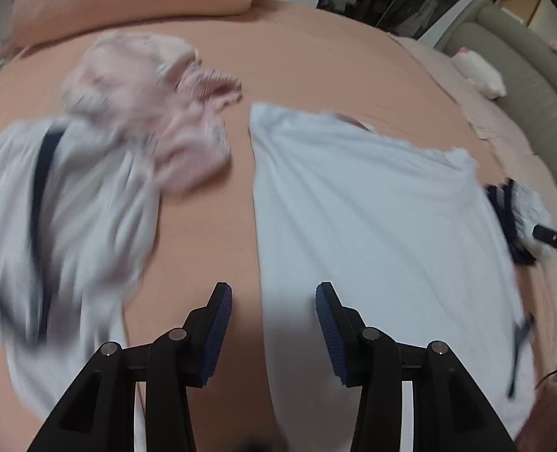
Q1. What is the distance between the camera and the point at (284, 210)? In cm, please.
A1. 16.9 cm

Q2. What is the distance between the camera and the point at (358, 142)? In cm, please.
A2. 23.4 cm

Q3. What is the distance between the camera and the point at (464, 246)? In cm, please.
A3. 20.6 cm

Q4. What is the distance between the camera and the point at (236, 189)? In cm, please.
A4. 18.1 cm

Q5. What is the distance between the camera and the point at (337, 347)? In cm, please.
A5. 7.7 cm

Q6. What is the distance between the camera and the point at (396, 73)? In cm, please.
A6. 42.0 cm

